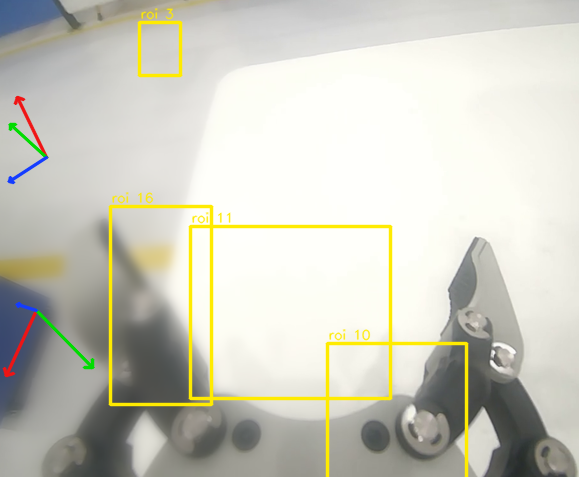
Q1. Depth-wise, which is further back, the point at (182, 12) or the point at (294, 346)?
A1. The point at (182, 12).

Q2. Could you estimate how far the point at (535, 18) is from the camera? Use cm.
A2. 157 centimetres.

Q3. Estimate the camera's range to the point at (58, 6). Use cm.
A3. 299 centimetres.

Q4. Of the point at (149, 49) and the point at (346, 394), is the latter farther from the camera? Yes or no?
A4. No.

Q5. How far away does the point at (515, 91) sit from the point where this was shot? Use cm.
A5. 36 centimetres.

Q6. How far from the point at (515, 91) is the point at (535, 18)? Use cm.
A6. 203 centimetres.

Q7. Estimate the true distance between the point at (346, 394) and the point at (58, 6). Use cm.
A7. 443 centimetres.

